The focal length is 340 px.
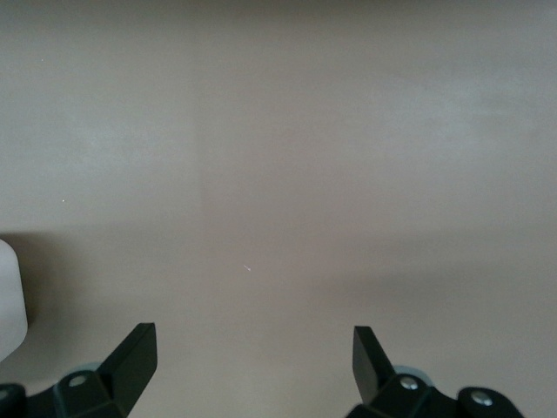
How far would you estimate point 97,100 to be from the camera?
53.1 cm

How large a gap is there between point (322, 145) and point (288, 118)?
0.07 metres

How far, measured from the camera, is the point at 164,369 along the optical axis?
57.8 centimetres

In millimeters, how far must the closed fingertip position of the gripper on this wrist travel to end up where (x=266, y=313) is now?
431

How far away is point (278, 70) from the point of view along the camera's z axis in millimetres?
541

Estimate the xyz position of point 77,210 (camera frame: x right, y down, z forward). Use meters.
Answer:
(-0.332, 0.000, 0.545)

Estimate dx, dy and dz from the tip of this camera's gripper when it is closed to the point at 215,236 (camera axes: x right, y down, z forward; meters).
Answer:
(-0.098, -0.016, 0.397)

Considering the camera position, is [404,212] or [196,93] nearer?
[196,93]

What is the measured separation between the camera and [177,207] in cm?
55.3

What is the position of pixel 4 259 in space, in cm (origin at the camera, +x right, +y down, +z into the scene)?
(-42.3, 7.5, 51.2)

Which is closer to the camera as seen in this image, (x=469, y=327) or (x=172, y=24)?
(x=172, y=24)

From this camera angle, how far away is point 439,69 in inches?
21.80

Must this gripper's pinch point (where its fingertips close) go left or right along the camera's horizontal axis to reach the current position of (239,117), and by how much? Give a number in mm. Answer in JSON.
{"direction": "left", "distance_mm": 55}

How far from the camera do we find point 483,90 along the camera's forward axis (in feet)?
1.84

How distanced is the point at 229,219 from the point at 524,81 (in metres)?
0.55

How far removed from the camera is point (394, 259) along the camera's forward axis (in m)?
0.58

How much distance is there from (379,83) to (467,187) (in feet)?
0.77

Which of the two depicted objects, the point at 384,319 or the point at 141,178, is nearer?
the point at 141,178

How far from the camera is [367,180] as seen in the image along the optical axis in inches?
22.24

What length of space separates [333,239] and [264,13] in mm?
382

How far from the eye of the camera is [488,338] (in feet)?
1.98

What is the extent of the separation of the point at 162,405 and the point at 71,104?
1.731ft

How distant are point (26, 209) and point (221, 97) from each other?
364 mm

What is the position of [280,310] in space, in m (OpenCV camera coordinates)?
(0.000, 0.172, 0.578)

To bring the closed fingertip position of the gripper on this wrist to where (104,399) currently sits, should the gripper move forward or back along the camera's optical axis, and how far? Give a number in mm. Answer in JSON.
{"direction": "back", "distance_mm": 62}
